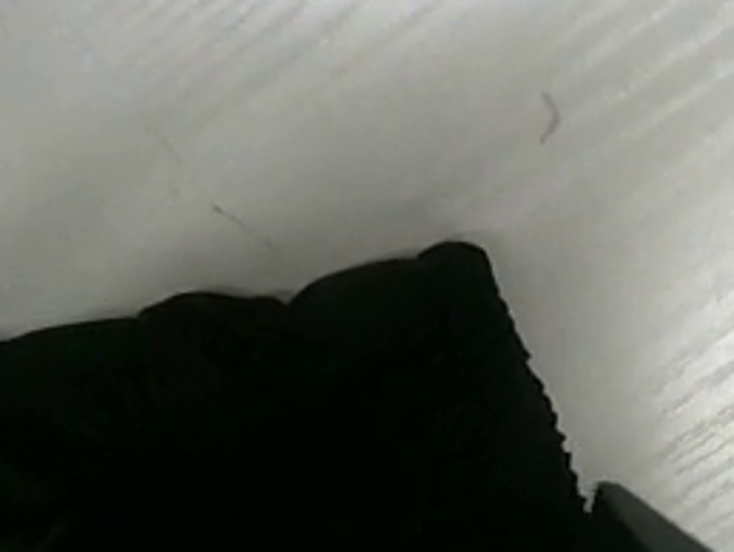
depth reading for the surface at 223,297 (cm) = 15.7
depth reading for the surface at 405,66 (cm) = 14.9
depth reading for the surface at 362,109 (cm) = 15.1
depth reading for the surface at 81,439 (cm) = 15.3
depth reading for the surface at 27,15 (cm) = 15.2
